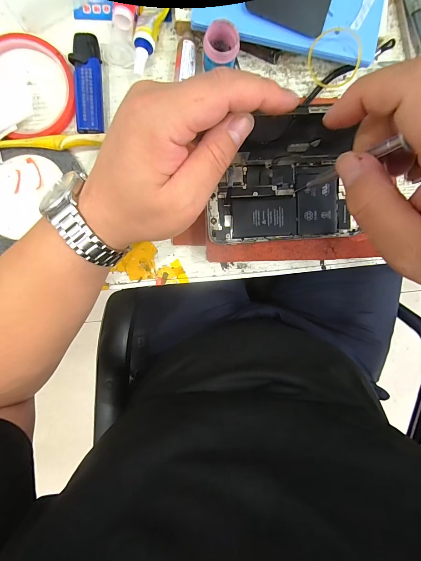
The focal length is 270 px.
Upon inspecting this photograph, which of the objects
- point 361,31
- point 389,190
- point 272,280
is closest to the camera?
point 389,190

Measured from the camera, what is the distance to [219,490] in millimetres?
185

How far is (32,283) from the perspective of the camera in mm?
197

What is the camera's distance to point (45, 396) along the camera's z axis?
103.9cm

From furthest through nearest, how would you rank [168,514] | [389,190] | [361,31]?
1. [361,31]
2. [168,514]
3. [389,190]

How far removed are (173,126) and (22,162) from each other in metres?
0.200

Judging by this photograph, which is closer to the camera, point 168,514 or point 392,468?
point 168,514

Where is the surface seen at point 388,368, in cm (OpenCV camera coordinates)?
(75.9, 37.6, 116.2)

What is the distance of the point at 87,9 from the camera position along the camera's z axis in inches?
9.90

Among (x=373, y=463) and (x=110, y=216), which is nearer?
(x=110, y=216)

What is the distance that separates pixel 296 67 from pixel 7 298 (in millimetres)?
334

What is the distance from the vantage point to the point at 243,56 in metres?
0.265

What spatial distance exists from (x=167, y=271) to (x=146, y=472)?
6.54 inches

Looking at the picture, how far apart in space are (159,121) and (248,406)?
237 millimetres

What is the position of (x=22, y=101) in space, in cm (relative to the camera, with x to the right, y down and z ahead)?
(-17.3, -16.5, 25.1)

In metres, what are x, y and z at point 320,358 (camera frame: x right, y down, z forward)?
(0.130, 0.092, 0.320)

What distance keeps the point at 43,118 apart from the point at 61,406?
1.139 m

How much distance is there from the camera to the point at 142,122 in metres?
0.137

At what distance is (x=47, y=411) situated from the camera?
1.044m

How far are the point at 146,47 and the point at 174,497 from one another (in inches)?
14.27

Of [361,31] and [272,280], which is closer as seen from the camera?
[361,31]

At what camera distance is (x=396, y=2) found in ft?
0.894

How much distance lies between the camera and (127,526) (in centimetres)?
16.6
